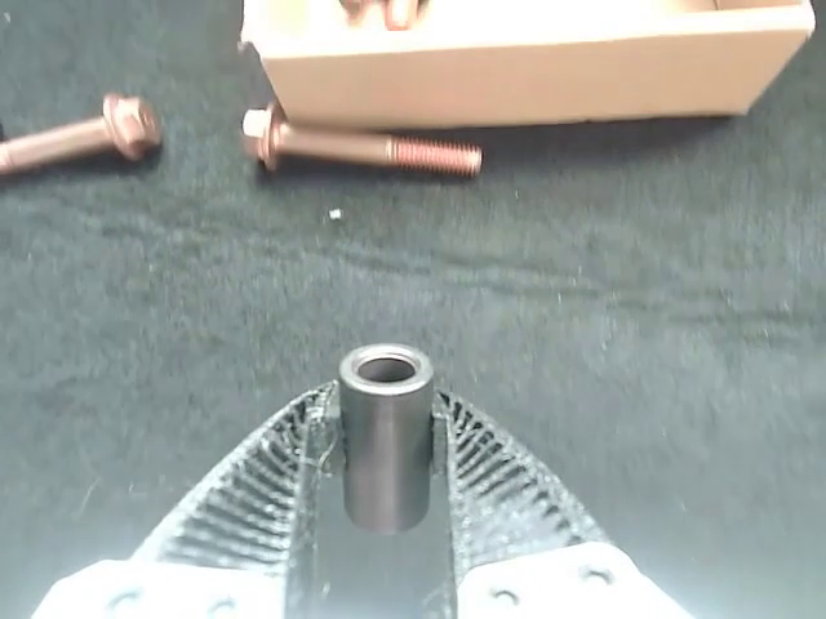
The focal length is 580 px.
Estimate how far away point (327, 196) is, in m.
0.20
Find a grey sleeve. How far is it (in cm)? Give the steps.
Position in the image: (385, 466)
Endpoints: (384, 343), (393, 532)
Size in pixels = √((393 - 384)² + (532 - 343)²) = 189 px
True size ≈ 4.2 cm
Depth = focal length · true size / size in pixels = 580 · 4.2 / 189 = 12.9 cm
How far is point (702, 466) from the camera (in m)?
0.17
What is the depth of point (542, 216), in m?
0.20
